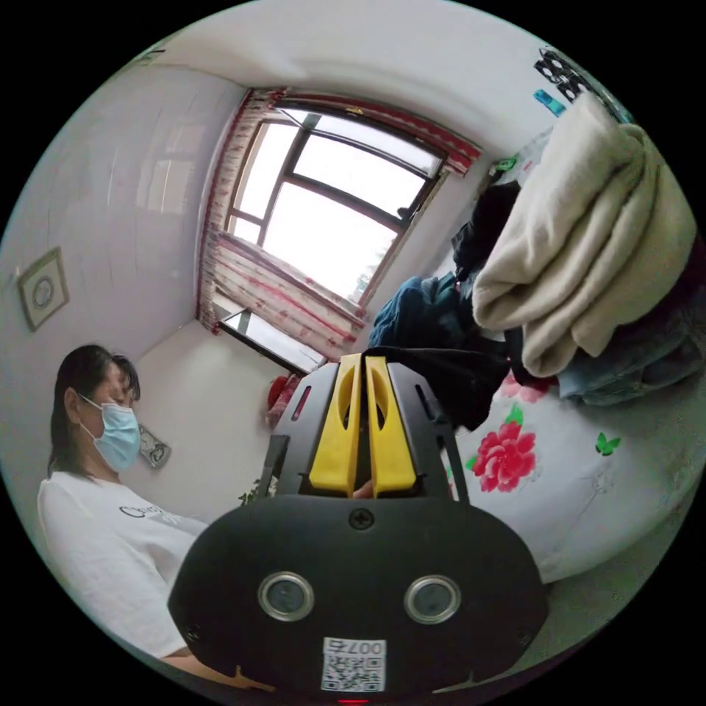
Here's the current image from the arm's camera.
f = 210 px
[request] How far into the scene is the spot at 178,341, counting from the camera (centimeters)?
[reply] 242 cm
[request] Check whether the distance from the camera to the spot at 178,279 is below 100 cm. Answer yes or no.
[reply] No
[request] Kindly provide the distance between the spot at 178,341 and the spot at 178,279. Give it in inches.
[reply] 38 in
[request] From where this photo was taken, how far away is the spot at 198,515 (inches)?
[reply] 55 in
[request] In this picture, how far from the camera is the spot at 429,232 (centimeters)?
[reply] 170 cm
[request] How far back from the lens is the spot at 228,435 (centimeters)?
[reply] 208 cm
